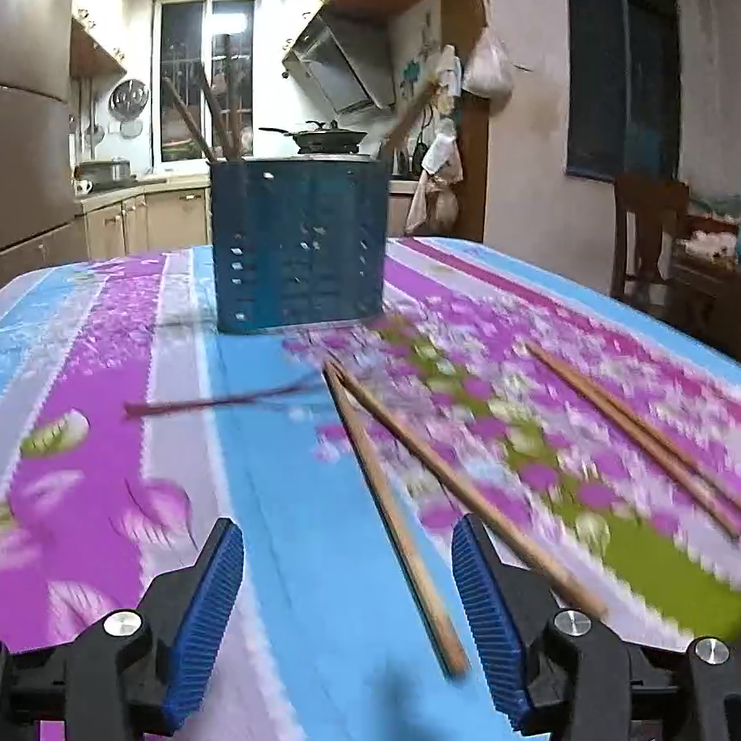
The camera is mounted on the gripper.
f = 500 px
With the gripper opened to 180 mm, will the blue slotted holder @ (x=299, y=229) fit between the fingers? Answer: Yep
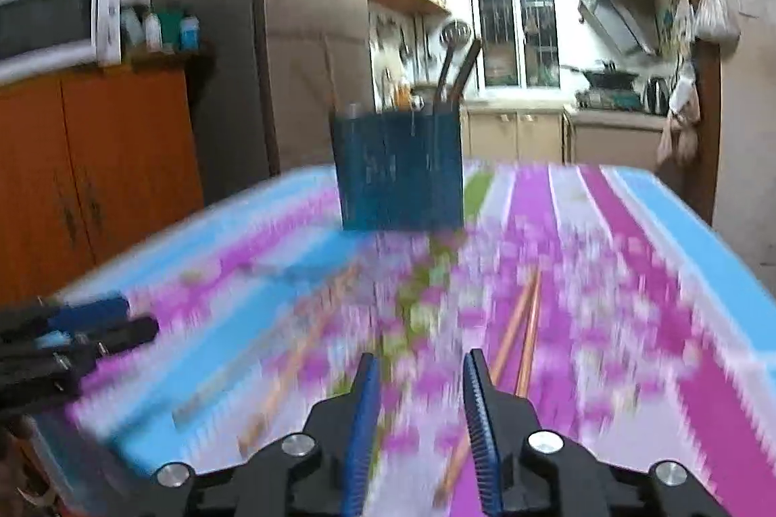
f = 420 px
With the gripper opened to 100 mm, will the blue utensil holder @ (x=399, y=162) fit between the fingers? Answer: Nope
